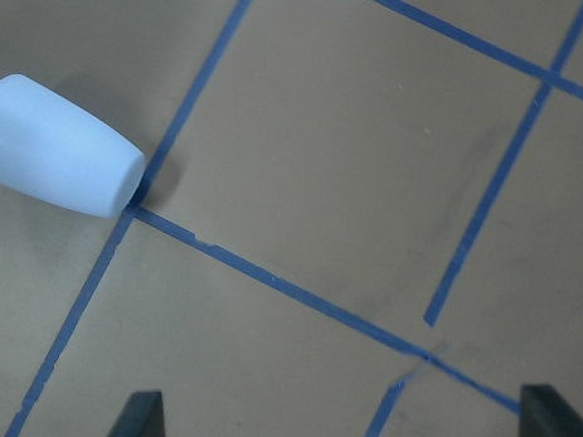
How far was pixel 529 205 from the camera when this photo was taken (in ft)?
1.494

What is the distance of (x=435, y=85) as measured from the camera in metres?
0.457

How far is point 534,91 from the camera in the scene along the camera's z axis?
0.454 m

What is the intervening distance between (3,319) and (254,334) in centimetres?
20.2

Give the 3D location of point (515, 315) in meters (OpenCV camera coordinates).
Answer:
(0.174, 0.075, 0.457)

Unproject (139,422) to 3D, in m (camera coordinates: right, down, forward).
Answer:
(-0.033, 0.045, 0.130)

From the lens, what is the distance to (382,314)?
461 mm

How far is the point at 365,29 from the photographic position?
1.506ft

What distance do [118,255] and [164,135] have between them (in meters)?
0.102

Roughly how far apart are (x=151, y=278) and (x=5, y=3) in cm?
25.5

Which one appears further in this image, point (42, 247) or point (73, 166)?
point (42, 247)

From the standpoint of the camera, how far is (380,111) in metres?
0.459

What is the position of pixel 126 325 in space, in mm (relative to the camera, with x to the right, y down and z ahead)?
(-131, 85, 468)

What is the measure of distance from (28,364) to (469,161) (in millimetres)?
384

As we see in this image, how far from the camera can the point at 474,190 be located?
457 millimetres

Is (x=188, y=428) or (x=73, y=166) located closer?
(x=73, y=166)

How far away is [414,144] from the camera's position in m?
0.458

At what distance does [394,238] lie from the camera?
1.509 feet

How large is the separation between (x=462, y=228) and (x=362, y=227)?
0.078 m

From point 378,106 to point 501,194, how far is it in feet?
0.389

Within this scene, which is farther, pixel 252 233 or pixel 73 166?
pixel 252 233
